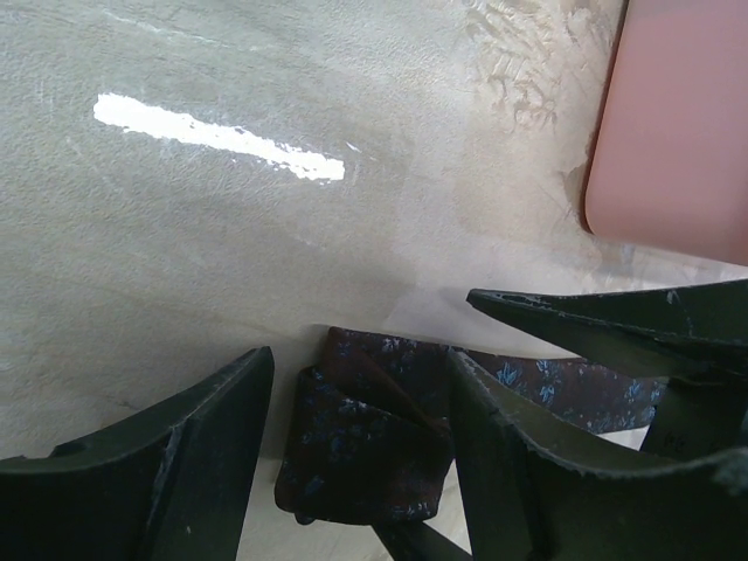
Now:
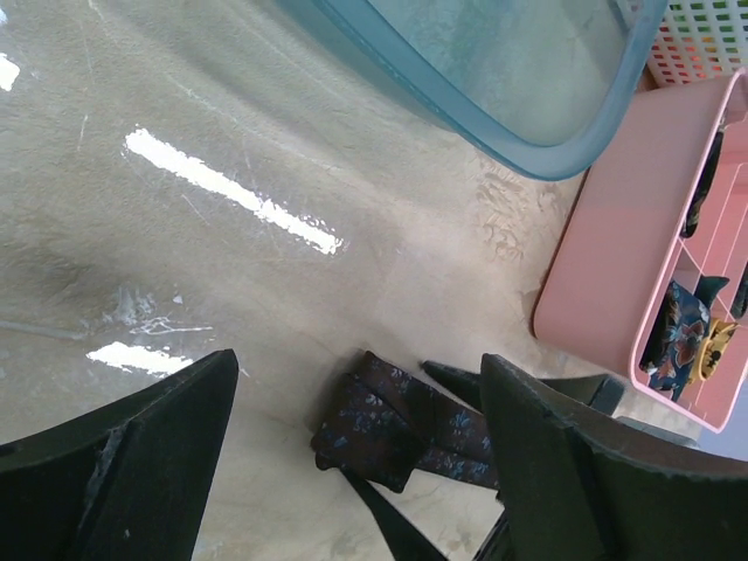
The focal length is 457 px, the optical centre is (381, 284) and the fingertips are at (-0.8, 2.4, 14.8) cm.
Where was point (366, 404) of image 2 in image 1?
[342, 415]
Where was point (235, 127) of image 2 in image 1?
out of view
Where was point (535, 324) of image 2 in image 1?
[588, 214]
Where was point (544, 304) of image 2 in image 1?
[596, 183]
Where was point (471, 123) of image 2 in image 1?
out of view
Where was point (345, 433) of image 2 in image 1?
[317, 469]
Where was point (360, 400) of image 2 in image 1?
[330, 412]
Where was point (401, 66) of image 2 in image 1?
out of view
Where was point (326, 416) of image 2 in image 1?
[287, 447]
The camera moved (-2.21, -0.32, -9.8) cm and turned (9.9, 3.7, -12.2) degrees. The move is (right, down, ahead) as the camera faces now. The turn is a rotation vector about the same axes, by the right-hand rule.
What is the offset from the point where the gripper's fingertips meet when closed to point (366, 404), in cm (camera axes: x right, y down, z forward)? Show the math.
Same point in image 1: (342, 415)
Lens distortion: small
With the camera's turn undone = (342, 415) rotated by (-9.9, -3.7, 12.2) degrees = (271, 491)
Parallax in x = 271 − 366 = -95 px
Pixels from centre = 271 − 381 = -110 px
Depth = (focal length × move right − pixels from centre × move ahead) / parallax = (457 × (-2.21) − (-110) × (-9.8)) / (-95) = (-1009.97 − 1078) / (-95) = -2087.97 / (-95) = 22.0 cm
Right of the camera = (x − centre x) × depth / focal length = (366 − 381) × 22.0 / 457 = -0.7 cm
Down from the camera = (y − centre y) × depth / focal length = (404 − 284) × 22.0 / 457 = 5.8 cm
From the fingertips = (right, down, depth) − fingertips = (-0.7, 5.8, 22.0) − (-0.8, 2.4, 14.8) = (0.1, 3.4, 7.2) cm
Would the fingertips close on that exact spot? no
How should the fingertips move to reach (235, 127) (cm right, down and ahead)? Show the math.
Same point in image 1: out of view, so can't triangulate
Estimated depth ≈ 19.1 cm
Right of the camera = (x − centre x) × depth / focal length = (235 − 381) × 19.1 / 457 = -6.1 cm
Down from the camera = (y − centre y) × depth / focal length = (127 − 284) × 19.1 / 457 = -6.6 cm
From the fingertips = (right, down, depth) − fingertips = (-6.1, -6.6, 19.1) − (-0.8, 2.4, 14.8) = (-5.3, -9.0, 4.3) cm
Would the fingertips close on that exact spot? no
